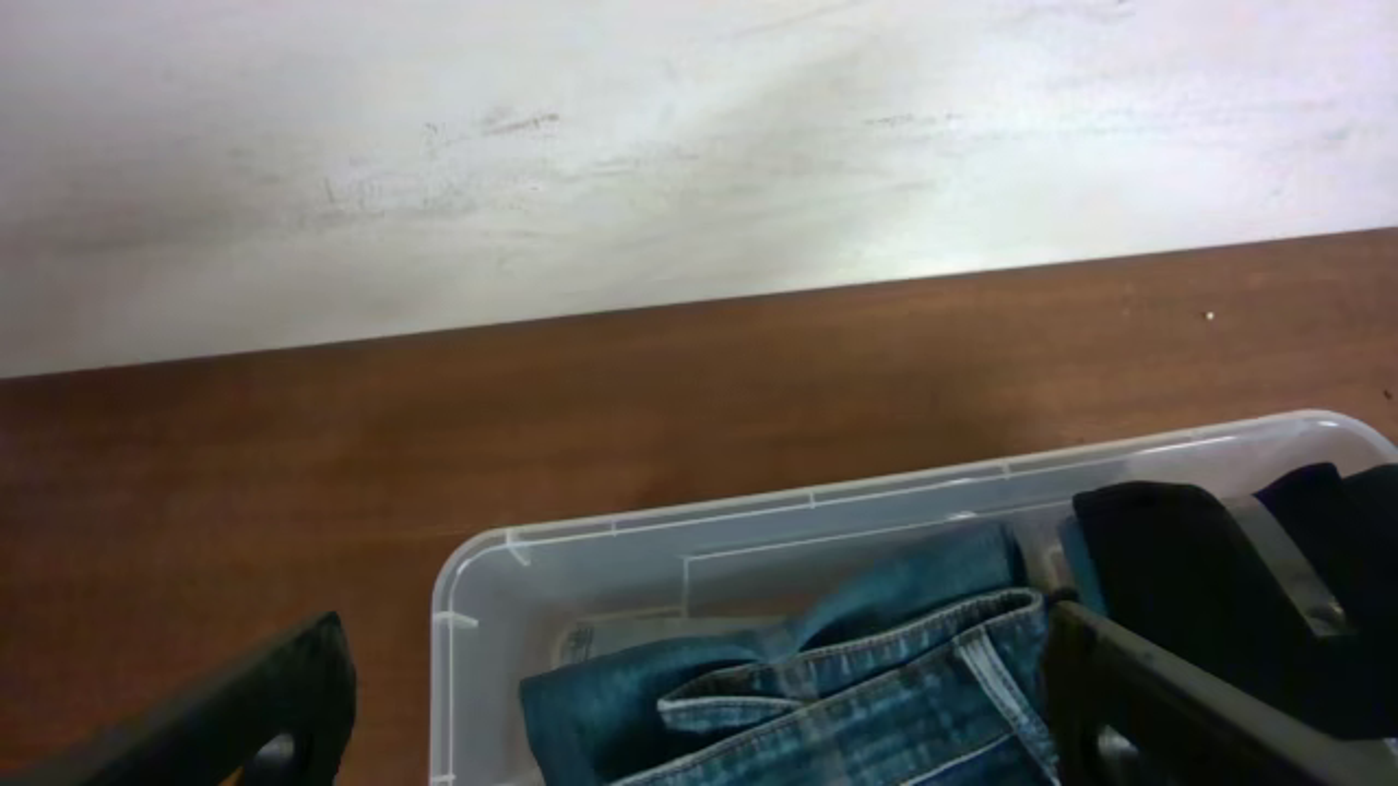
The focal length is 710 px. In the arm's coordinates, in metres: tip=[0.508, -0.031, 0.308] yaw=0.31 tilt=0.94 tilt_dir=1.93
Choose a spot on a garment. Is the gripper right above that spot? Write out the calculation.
Garment: pixel (619, 712)
Going straight down, the gripper lands at: (727, 725)
Offset right in the image: about -0.043 m
Offset up in the image: about 0.005 m
Image right, in the arm's axes = (cos(yaw), sin(yaw)) = (cos(0.31), sin(0.31)) = (0.952, 0.305)
Image up, in the arm's axes = (-sin(yaw), cos(yaw)) = (-0.305, 0.952)
Move = offset right * image right + offset up * image up = -0.043 * (0.952, 0.305) + 0.005 * (-0.305, 0.952) = (-0.042, -0.008) m
Target = tip + move = (0.508, -0.031) + (-0.042, -0.008) = (0.466, -0.039) m
Length of the move = sqrt((-0.042)^2 + (-0.008)^2) = 0.043 m
Lined up (within 0.02 m)? 0.043 >= 0.02, so no
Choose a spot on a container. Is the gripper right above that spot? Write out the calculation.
Container: pixel (711, 557)
Going straight down, the gripper lands at: (727, 725)
Offset right in the image: about -0.007 m
Offset up in the image: about 0.069 m
Image right, in the arm's axes = (cos(yaw), sin(yaw)) = (cos(0.31), sin(0.31)) = (0.952, 0.305)
Image up, in the arm's axes = (-sin(yaw), cos(yaw)) = (-0.305, 0.952)
Move = offset right * image right + offset up * image up = -0.007 * (0.952, 0.305) + 0.069 * (-0.305, 0.952) = (-0.028, 0.064) m
Target = tip + move = (0.508, -0.031) + (-0.028, 0.064) = (0.480, 0.033) m
Length of the move = sqrt((-0.028)^2 + 0.064^2) = 0.070 m
Lined up (within 0.02 m)? 0.070 >= 0.02, so no
